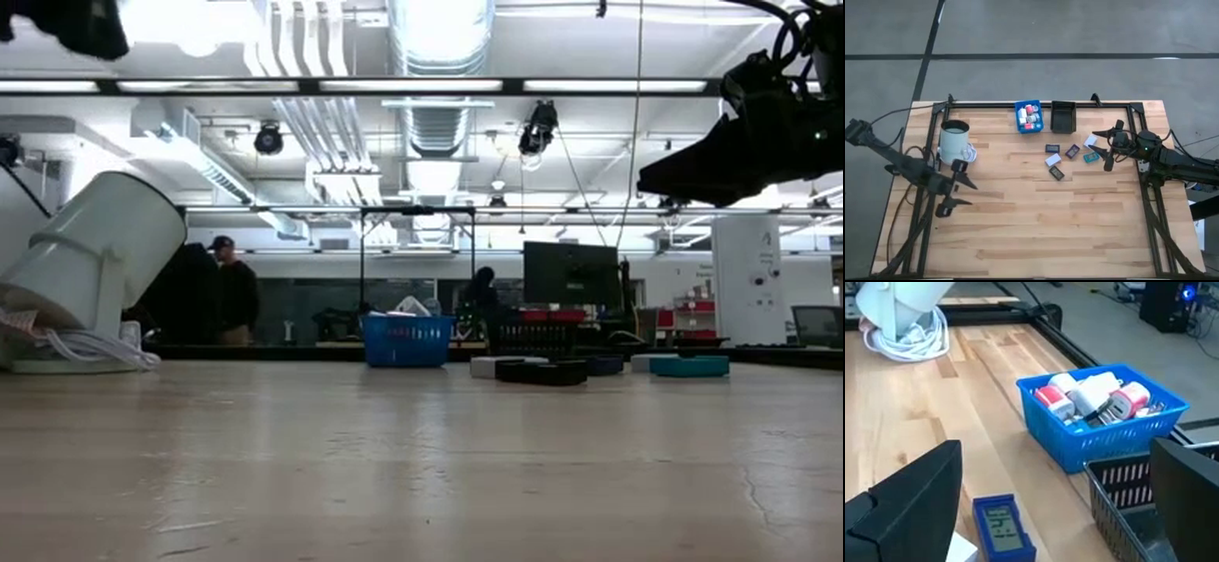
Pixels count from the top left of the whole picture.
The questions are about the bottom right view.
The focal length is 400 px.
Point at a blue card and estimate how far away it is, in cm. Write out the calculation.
Position in the image: (1000, 533)
Edges: (980, 538), (1021, 526)
Apparent size = √((1021 - 980)² + (538 - 526)²) = 43 px
Real size ≈ 3.4 cm
Distance = focal length × real size / apparent size = 400 × 3.4 / 43 = 31.6 cm
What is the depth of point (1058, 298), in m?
4.238
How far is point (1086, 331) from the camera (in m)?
3.377
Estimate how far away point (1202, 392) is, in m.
2.515
